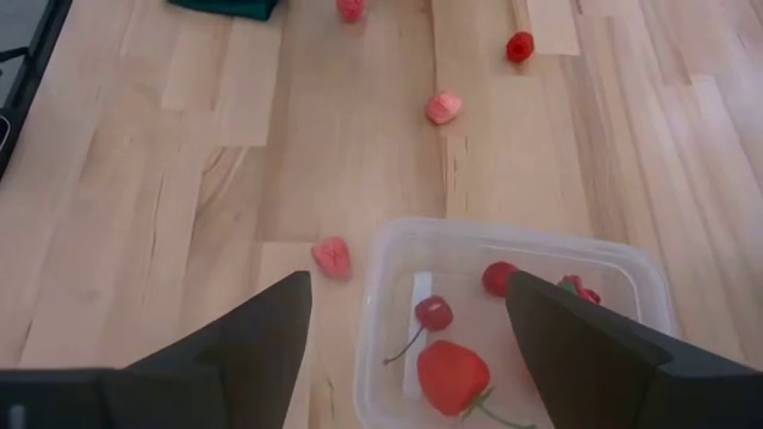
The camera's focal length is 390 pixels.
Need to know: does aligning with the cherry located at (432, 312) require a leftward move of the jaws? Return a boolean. False
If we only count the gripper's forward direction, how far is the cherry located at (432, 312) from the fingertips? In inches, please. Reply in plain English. It's 4.6 in.
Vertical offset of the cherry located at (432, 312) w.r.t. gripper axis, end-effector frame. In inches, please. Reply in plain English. Roughly 3.6 in down.
